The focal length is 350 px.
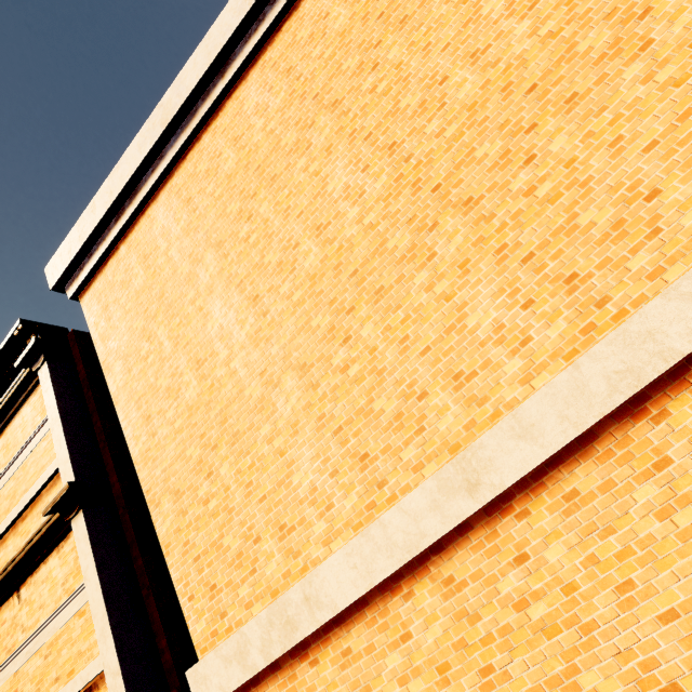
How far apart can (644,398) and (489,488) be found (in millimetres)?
1239

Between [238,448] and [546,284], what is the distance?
3496 mm

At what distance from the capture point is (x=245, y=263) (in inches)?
175

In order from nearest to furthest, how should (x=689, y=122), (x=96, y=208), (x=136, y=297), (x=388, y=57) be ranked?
(x=689, y=122) < (x=388, y=57) < (x=136, y=297) < (x=96, y=208)

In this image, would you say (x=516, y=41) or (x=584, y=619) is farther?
(x=516, y=41)

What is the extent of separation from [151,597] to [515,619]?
14.4ft

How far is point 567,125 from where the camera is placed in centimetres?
296

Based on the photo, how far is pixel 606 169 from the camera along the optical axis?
9.07 feet

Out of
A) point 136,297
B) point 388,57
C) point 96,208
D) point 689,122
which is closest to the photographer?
point 689,122

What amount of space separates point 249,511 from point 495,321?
315 centimetres

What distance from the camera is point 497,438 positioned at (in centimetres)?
267

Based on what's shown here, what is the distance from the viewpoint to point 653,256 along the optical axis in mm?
2520

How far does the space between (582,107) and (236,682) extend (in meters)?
6.07

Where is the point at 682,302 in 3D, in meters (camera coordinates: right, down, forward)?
(2.26, -0.29, 2.32)

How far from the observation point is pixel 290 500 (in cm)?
352

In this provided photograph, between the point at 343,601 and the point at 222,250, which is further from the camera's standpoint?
the point at 222,250

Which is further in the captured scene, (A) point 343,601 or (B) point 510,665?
(A) point 343,601

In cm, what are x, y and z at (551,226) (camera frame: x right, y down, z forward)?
(171, -99, 287)

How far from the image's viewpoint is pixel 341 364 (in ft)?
11.6

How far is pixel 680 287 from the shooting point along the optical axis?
7.67ft

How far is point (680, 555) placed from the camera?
2.18 metres

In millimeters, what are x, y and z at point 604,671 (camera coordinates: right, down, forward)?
(1674, 2107, 2236)

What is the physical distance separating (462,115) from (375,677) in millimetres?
5137
